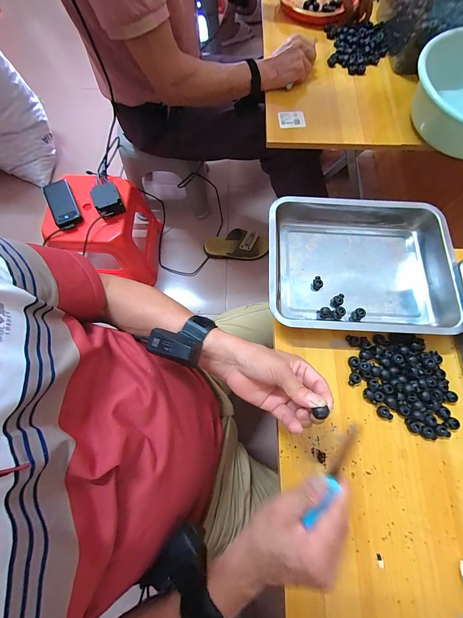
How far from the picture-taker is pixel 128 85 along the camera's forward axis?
0.565 metres

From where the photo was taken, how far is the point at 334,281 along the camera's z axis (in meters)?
0.458

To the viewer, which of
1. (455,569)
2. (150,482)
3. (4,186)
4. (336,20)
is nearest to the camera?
(150,482)

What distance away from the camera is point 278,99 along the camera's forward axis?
2.027 feet

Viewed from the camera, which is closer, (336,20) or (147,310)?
(147,310)

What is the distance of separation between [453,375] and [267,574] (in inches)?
15.34

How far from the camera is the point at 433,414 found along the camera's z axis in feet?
1.258

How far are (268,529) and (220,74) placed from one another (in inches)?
29.90

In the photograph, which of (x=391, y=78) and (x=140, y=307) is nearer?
(x=140, y=307)

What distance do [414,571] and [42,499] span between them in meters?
0.460

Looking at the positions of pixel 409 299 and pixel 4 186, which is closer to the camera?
pixel 409 299

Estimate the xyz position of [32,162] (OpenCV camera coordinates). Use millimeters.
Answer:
(-821, -605, 1044)

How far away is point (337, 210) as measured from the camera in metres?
0.476

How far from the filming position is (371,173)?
1.232 metres

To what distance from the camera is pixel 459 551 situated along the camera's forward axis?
0.340 m

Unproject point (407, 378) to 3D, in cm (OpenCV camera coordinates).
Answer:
(27.3, 10.8, 39.1)

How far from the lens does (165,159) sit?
0.794 m

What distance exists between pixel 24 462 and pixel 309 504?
260mm

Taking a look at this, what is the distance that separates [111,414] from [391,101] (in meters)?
0.919

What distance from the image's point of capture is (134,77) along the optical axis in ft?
1.759

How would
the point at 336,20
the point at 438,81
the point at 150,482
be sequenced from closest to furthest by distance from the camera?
1. the point at 150,482
2. the point at 438,81
3. the point at 336,20

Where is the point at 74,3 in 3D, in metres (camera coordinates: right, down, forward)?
(-0.269, -0.521, 0.432)

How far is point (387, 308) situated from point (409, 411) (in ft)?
0.545
